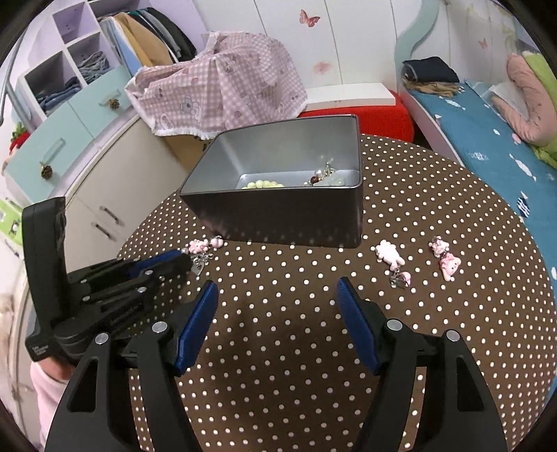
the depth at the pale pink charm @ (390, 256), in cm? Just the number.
14.6
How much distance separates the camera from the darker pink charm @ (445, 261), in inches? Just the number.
5.0
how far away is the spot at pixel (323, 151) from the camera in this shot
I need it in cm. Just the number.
20.5
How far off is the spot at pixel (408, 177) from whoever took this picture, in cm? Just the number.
19.0
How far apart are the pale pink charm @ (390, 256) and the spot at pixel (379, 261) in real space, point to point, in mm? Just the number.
11
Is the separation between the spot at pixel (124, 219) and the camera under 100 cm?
yep
